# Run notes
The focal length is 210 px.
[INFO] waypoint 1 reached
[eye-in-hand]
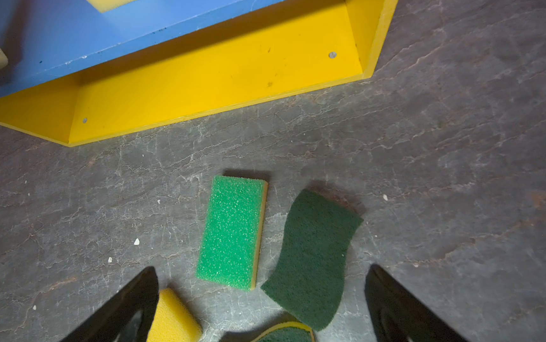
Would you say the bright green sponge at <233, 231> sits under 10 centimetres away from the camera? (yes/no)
No
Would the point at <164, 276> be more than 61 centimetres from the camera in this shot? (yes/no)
No
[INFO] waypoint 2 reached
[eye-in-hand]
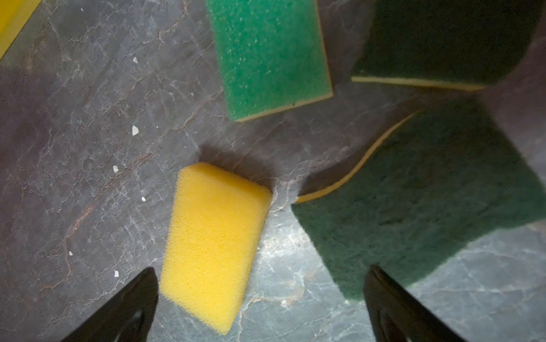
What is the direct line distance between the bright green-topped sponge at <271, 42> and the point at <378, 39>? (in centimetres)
Approximately 5.9 centimetres
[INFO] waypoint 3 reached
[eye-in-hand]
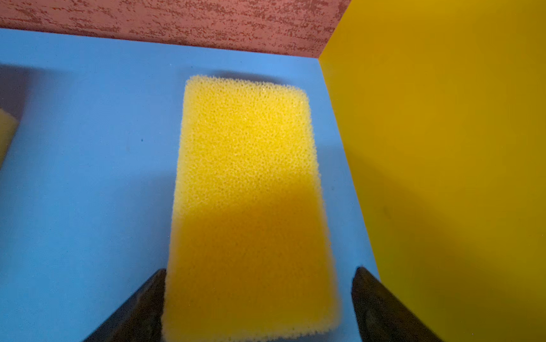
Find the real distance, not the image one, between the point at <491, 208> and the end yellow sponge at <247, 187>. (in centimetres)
Approximately 8.9 centimetres
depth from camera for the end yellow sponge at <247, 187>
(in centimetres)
Approximately 9.5 centimetres
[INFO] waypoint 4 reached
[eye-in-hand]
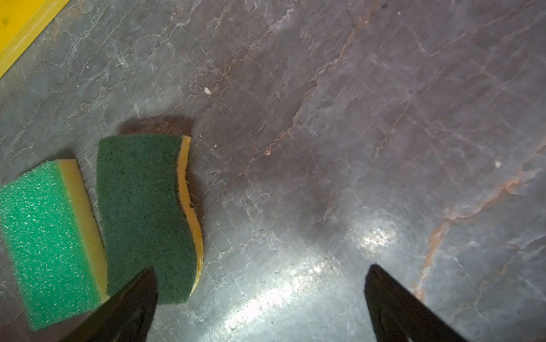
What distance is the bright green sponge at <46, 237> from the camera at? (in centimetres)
Approximately 16.1 centimetres
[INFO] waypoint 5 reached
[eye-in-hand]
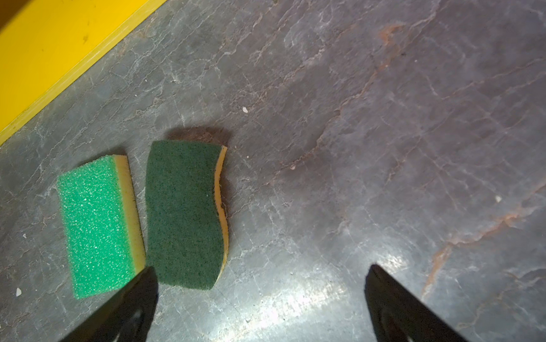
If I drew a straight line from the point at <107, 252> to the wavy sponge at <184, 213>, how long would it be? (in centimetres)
Approximately 9.0 centimetres
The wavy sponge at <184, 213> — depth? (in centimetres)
Approximately 17.1 centimetres
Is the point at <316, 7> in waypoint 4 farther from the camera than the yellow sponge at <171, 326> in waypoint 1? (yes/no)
No
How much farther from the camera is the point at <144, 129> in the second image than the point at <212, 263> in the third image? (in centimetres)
10.9 centimetres
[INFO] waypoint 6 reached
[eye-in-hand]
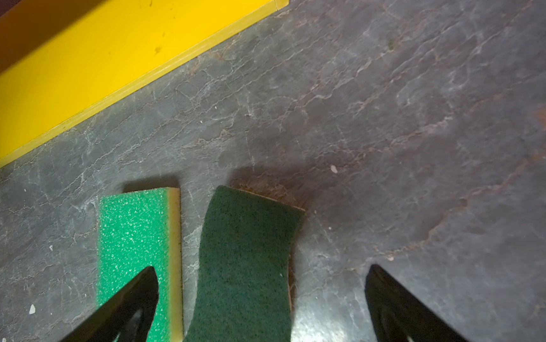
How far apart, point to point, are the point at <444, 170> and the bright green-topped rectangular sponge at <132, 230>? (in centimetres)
Approximately 23.3 centimetres
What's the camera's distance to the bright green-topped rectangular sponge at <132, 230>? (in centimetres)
Approximately 17.1 centimetres
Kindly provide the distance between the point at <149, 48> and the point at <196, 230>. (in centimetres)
Approximately 17.1 centimetres
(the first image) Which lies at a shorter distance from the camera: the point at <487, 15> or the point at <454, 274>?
The point at <454, 274>
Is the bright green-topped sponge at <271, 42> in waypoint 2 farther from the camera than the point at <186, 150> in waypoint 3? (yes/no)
Yes
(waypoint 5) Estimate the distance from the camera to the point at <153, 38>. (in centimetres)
Approximately 20.8 centimetres
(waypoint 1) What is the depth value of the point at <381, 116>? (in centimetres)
Approximately 26.4 centimetres
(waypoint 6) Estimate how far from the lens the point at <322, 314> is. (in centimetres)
Approximately 15.6 centimetres
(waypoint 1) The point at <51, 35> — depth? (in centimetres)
Approximately 21.0 centimetres
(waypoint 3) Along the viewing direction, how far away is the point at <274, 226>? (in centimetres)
Approximately 9.4 centimetres
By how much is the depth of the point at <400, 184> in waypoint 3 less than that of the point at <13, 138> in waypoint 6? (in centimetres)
11.4 centimetres
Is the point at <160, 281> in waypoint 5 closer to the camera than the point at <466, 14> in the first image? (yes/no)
Yes
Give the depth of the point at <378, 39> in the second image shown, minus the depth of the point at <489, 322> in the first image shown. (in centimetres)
-9.9 centimetres
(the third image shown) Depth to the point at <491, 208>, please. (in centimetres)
Approximately 8.2 centimetres
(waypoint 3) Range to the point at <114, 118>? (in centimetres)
Approximately 11.6 centimetres
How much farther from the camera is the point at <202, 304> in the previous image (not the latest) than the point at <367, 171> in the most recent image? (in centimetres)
3.6 centimetres
